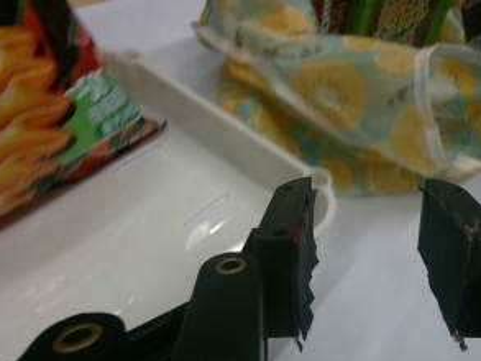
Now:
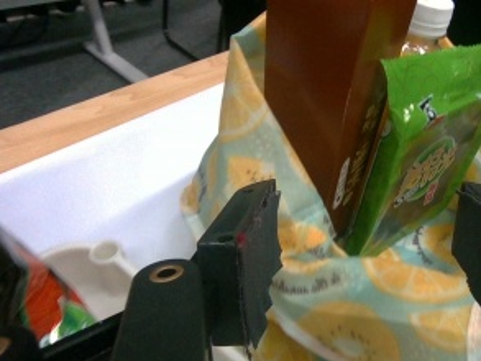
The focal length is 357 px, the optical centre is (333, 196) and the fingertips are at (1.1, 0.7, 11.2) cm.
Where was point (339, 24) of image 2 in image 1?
out of view
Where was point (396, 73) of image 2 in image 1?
out of view
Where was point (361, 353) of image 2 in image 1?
[337, 101]
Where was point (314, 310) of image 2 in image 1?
[300, 68]
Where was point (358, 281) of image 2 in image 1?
[336, 50]
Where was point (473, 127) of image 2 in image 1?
out of view
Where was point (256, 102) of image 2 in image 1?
out of view
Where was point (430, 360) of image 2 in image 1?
[387, 88]
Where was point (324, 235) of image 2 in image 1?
[310, 24]
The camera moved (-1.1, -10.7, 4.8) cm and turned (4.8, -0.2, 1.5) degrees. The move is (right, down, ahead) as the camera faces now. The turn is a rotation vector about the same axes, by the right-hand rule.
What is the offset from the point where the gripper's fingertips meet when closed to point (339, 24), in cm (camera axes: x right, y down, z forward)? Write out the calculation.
In image 1: out of view, so can't triangulate
Estimated depth ≈ 14.9 cm
Right of the camera = (x − centre x) × depth ÷ focal length = (339 − 333) × 14.9 ÷ 357 = 0.3 cm
Down from the camera = (y − centre y) × depth ÷ focal length = (24 − 196) × 14.9 ÷ 357 = -7.2 cm
From the fingertips = (right, down, depth) − fingertips = (0.3, -7.2, 14.9) − (1.1, 0.7, 11.2) = (-0.8, -7.9, 3.7) cm
Between the fingers? no
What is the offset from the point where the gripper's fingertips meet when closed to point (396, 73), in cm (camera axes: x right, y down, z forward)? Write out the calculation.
In image 1: out of view, so can't triangulate
Estimated depth ≈ 17.3 cm
Right of the camera = (x − centre x) × depth ÷ focal length = (396 − 333) × 17.3 ÷ 357 = 3.1 cm
Down from the camera = (y − centre y) × depth ÷ focal length = (73 − 196) × 17.3 ÷ 357 = -6.0 cm
From the fingertips = (right, down, depth) − fingertips = (3.1, -6.0, 17.3) − (1.1, 0.7, 11.2) = (2.0, -6.7, 6.1) cm
Between the fingers? no
